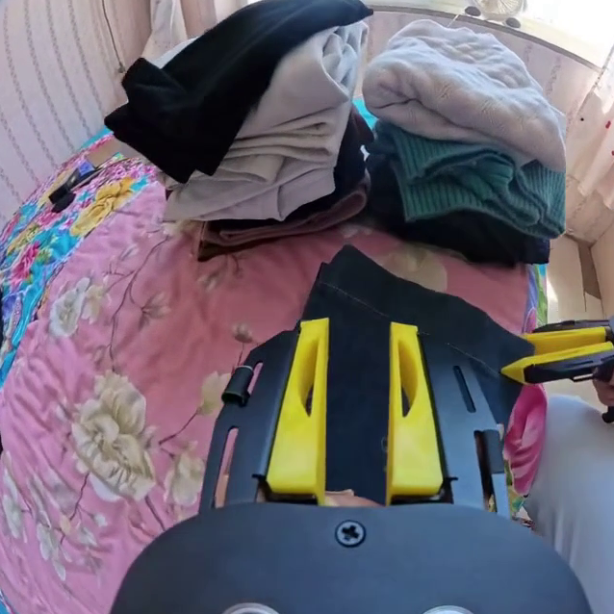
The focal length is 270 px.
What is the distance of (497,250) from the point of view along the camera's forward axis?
0.35 m

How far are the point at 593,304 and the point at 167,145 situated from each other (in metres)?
1.89

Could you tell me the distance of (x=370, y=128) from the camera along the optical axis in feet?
1.22

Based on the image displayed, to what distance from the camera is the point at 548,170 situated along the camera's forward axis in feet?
0.89

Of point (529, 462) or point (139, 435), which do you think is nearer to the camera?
point (529, 462)

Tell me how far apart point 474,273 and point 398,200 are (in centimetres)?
17.1

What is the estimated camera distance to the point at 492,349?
0.947 ft

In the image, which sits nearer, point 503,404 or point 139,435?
point 503,404

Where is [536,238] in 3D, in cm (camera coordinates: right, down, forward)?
(35.4, -11.6, 31.7)

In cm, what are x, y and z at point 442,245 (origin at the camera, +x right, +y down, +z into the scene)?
(22.0, -10.5, 40.5)

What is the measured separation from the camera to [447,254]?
0.40 meters

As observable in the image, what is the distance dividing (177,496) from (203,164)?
40.9 cm

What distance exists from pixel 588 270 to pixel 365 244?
68.37 inches

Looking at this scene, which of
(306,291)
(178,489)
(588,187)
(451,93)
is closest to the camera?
(451,93)

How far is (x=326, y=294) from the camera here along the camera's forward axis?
1.183 ft

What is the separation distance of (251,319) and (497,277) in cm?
39.6

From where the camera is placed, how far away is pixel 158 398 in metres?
0.36

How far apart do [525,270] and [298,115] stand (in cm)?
43.6

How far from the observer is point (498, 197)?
291mm

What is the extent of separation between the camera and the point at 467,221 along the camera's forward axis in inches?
13.02

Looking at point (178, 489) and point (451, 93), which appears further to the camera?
point (178, 489)

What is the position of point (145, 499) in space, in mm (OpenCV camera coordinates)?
(-237, 254, 285)

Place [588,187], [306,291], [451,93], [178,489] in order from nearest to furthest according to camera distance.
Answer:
1. [451,93]
2. [178,489]
3. [306,291]
4. [588,187]
